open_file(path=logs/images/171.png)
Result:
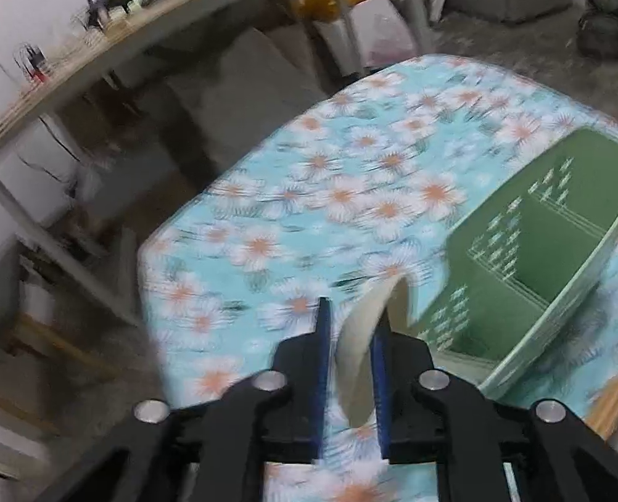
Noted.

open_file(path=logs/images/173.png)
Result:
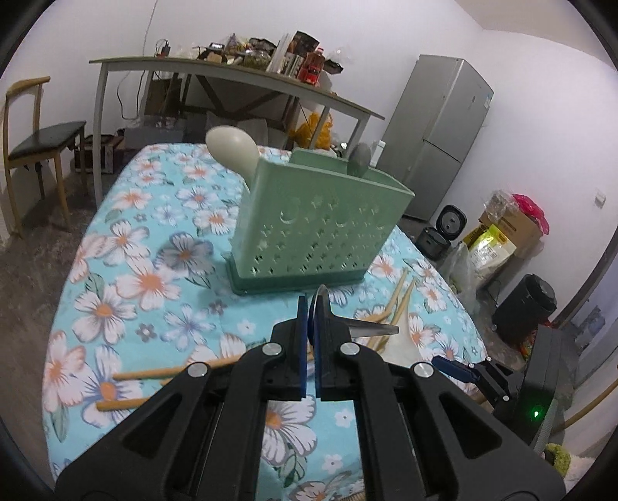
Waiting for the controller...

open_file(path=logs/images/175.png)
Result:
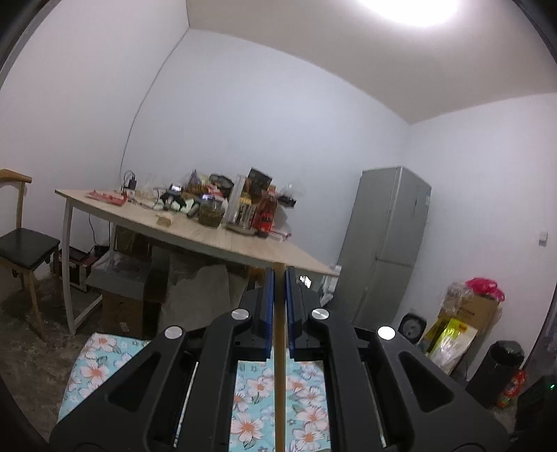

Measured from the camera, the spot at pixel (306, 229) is 2217 mm away.
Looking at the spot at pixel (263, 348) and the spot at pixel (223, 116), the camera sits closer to the spot at pixel (263, 348).
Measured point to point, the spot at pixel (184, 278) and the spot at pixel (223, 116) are 1588 mm apart.
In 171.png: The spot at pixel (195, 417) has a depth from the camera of 77 mm.
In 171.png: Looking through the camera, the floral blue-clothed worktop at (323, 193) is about 427 mm away.
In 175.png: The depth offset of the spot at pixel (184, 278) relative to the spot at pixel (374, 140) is -1291 mm.
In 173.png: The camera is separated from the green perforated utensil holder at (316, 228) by 223 mm.
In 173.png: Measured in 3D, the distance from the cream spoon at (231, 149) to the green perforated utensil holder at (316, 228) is 108 mm.
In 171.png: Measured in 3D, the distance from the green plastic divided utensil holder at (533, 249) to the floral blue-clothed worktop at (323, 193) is 251 mm.
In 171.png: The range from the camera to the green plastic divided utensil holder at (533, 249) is 227 mm.
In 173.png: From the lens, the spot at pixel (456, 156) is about 1820 mm away.
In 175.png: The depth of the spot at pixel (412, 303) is 1835 mm.
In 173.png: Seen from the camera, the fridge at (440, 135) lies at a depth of 1642 mm.
